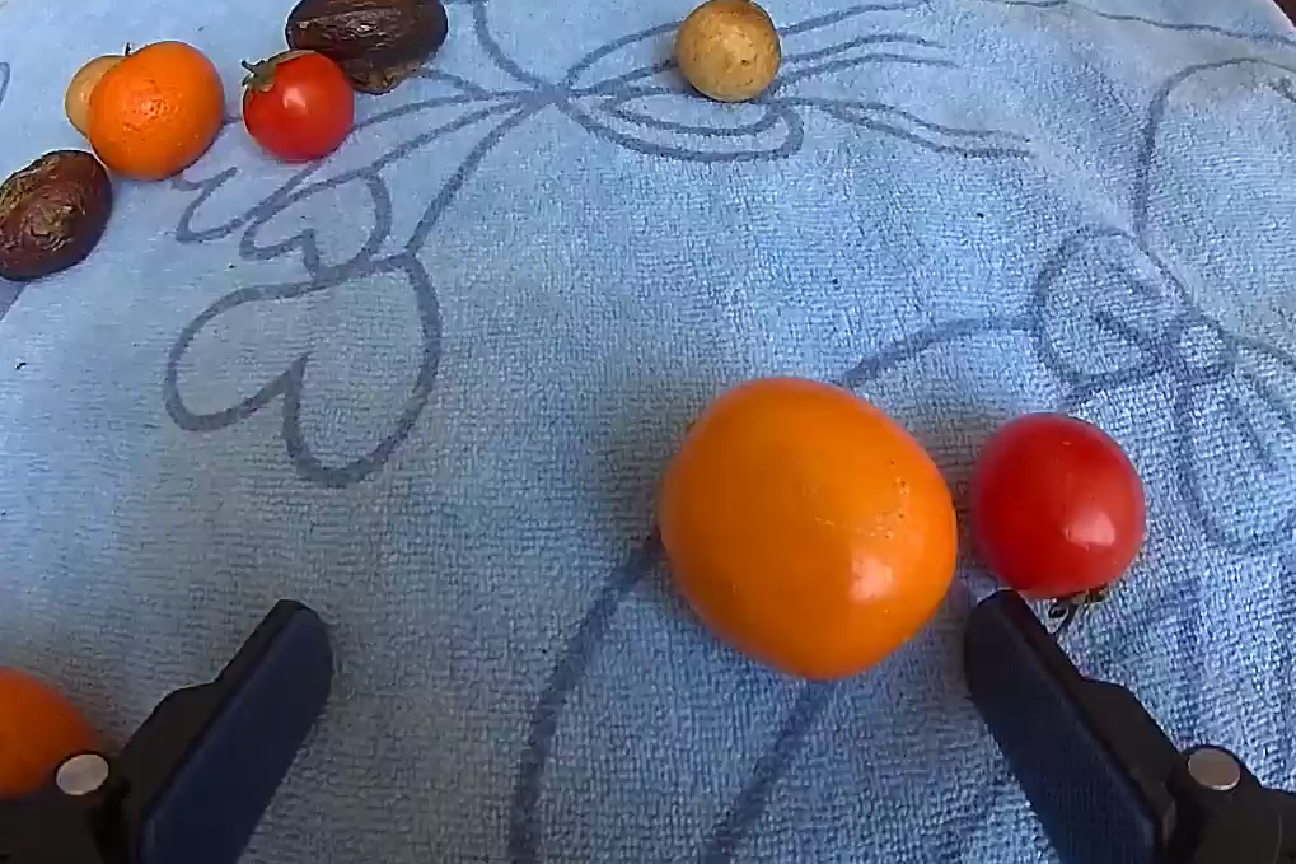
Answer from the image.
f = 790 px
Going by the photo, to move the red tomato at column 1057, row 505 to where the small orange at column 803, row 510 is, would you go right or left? Left
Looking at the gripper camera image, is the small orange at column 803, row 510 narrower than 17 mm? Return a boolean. False
